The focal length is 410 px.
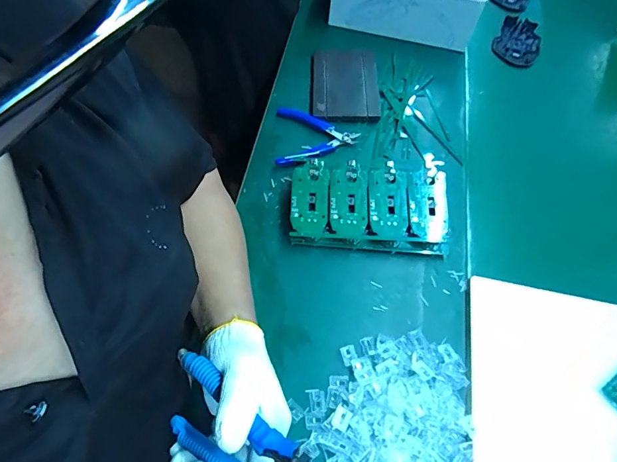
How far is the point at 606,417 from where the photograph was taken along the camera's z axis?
0.438 metres

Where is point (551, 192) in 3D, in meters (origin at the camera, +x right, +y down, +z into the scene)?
(0.420, -0.068, 0.762)

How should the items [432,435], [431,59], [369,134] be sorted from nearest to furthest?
[432,435]
[369,134]
[431,59]

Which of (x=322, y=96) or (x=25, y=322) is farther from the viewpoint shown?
(x=322, y=96)

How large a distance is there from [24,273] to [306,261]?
33.8 centimetres

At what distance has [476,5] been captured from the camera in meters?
0.599

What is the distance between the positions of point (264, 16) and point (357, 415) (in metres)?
0.582

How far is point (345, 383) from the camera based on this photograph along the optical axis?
16.96 inches

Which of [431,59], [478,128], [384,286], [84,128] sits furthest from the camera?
[478,128]

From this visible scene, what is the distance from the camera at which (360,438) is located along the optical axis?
15.83 inches

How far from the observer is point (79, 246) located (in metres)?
0.222

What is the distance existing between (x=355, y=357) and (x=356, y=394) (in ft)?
0.124

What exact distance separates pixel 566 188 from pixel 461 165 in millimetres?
297

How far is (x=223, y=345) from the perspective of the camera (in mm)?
349

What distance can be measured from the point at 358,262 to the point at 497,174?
41.2 centimetres

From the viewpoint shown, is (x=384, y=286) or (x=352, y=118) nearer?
(x=384, y=286)

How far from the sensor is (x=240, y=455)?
1.117 feet

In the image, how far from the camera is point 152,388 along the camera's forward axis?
330 mm

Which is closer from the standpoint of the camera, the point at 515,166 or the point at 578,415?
the point at 578,415

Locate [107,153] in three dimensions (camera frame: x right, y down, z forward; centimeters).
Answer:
(-12.7, -4.9, 24.8)

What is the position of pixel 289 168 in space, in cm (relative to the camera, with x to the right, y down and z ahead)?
(-2.7, -8.3, 54.3)

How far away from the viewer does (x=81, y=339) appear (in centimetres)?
22.7

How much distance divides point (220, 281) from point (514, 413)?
331 millimetres
